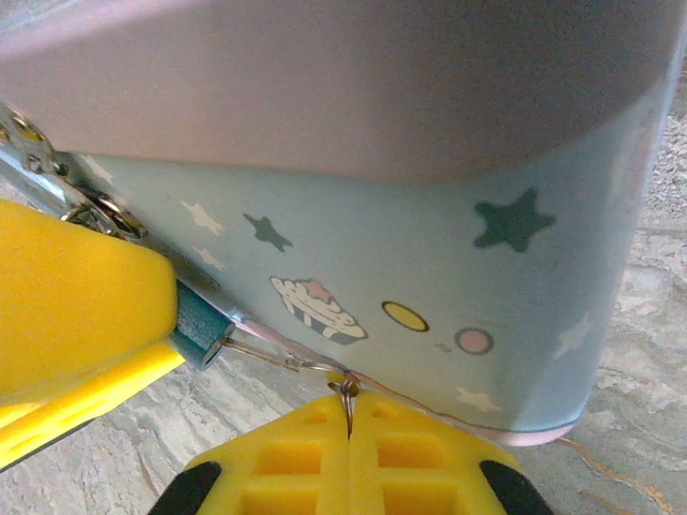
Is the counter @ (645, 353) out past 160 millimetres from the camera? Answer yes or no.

No

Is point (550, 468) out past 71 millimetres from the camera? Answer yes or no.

Yes

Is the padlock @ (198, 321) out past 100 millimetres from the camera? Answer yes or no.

No

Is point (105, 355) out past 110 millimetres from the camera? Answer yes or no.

No

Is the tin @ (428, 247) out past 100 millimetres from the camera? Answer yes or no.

No

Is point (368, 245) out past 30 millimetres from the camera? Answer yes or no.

Yes

